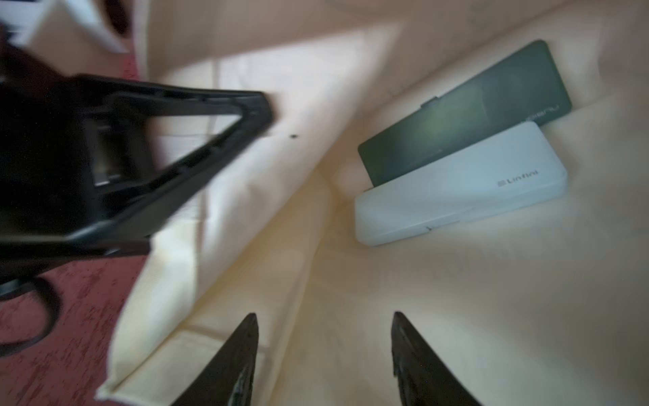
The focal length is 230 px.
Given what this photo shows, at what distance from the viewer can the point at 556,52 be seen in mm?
214

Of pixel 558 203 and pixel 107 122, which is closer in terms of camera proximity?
pixel 107 122

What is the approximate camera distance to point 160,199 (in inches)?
3.86

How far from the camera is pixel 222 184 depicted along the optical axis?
4.33 inches

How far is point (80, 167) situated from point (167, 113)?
0.134 feet

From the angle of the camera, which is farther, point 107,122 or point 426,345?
point 107,122

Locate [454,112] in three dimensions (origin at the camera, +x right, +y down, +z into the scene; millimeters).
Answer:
(144, -87, 244)

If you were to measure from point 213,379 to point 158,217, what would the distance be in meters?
0.070

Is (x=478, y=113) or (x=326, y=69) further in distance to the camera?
(x=478, y=113)

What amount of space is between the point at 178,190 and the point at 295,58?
8.0 cm

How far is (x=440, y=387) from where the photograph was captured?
60mm

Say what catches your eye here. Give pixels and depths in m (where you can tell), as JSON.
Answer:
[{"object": "pale pencil case", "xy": [460, 186]}, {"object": "dark green pencil case", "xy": [467, 108], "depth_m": 0.238}, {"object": "open canvas bag", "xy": [457, 316]}]

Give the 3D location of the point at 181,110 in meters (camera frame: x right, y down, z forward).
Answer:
(-0.069, -0.041, 0.112)

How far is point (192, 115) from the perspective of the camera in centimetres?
11.4

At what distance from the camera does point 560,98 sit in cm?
20.7

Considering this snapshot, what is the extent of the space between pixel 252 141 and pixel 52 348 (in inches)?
19.70

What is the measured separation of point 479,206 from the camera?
0.212m

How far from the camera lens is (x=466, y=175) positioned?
22.8 cm
